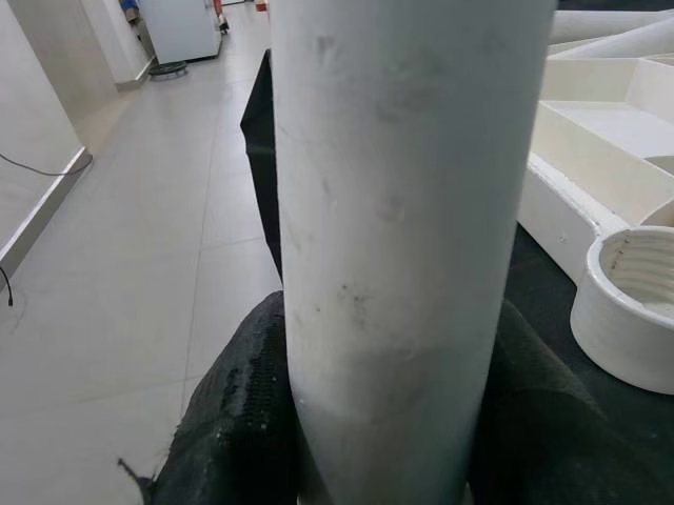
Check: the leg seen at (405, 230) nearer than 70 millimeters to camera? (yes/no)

Yes.

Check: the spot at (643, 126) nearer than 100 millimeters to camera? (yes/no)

No.

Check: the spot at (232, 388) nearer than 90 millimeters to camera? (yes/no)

Yes.

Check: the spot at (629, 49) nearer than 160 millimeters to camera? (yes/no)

No.

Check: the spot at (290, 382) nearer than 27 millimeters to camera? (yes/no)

No.

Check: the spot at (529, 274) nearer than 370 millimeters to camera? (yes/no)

Yes.

